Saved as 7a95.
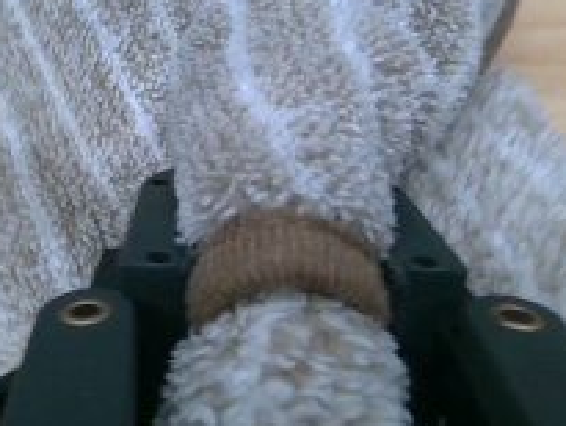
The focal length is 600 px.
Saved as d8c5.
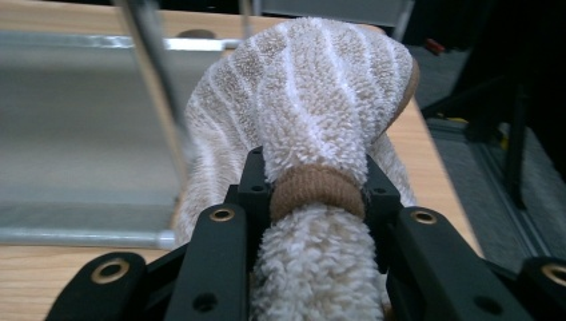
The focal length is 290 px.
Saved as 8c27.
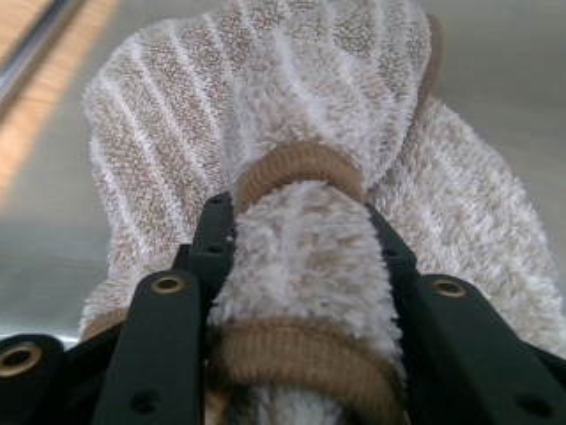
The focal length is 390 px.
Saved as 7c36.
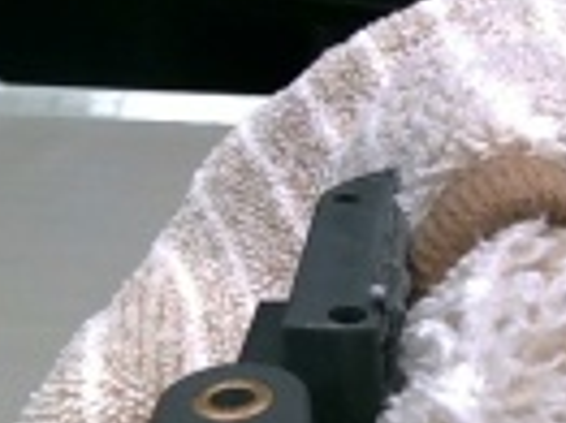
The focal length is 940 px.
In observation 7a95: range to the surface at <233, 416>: 6.4 centimeters
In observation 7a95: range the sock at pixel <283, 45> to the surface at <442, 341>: 5.0 centimeters
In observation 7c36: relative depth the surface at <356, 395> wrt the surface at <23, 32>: -142.4 centimeters
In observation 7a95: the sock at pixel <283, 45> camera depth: 9.5 centimeters
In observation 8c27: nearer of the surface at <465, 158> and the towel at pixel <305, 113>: the towel at pixel <305, 113>
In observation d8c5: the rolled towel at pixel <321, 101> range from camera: 9.3 centimeters
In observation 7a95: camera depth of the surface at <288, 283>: 7.3 centimeters
